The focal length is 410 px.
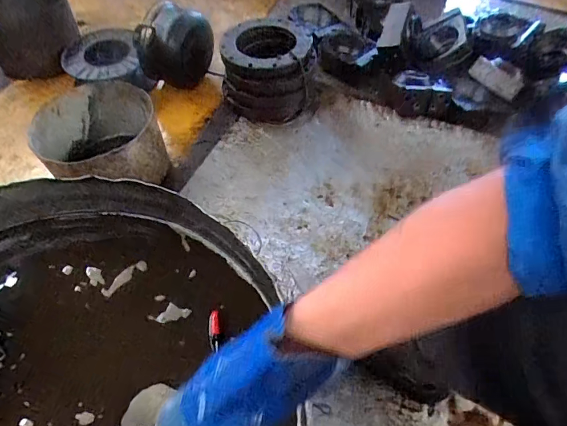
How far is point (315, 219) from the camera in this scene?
1029 millimetres

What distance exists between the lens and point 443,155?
1169 millimetres

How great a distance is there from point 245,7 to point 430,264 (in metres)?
1.31

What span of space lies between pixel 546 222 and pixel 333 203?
828mm

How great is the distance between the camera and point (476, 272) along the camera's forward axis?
286mm

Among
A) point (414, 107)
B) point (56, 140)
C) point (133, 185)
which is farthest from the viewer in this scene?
point (414, 107)

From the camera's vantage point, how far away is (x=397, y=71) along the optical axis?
1320mm

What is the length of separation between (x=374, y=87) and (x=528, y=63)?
0.48 metres

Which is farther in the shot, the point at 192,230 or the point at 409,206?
the point at 409,206

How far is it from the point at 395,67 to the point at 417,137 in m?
0.27

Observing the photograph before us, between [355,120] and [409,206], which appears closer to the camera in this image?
[409,206]

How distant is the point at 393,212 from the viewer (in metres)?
1.07

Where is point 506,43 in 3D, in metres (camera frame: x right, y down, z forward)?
(0.703, -0.534, 1.290)

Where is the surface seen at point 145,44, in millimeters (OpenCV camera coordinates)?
(-379, -460, 1121)

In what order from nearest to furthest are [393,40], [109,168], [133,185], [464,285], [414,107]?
[464,285] < [133,185] < [109,168] < [414,107] < [393,40]

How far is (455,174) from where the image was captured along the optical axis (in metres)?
1.13

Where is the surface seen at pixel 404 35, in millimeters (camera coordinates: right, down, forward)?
(379, -556, 1278)

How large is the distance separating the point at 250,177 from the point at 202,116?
0.897 ft

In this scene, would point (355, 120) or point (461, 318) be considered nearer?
point (461, 318)

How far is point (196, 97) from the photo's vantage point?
1.29m

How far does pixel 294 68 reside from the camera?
1.14 m

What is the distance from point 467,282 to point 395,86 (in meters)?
1.14

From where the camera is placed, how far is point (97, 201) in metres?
0.58
